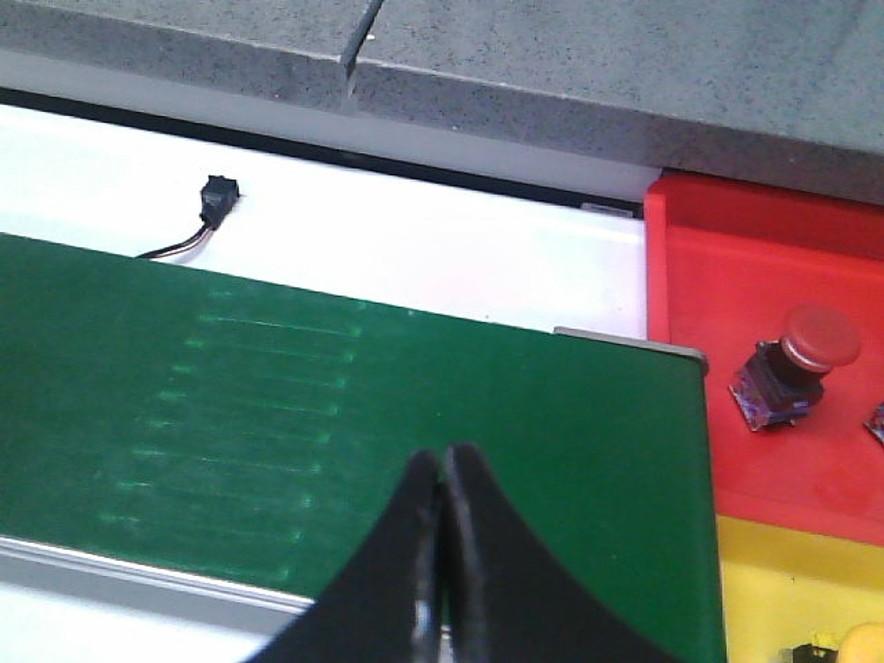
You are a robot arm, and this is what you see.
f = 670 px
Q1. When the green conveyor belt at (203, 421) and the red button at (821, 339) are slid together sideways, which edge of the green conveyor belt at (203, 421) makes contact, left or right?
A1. right

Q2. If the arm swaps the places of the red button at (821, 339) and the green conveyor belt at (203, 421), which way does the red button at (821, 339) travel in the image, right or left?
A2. left

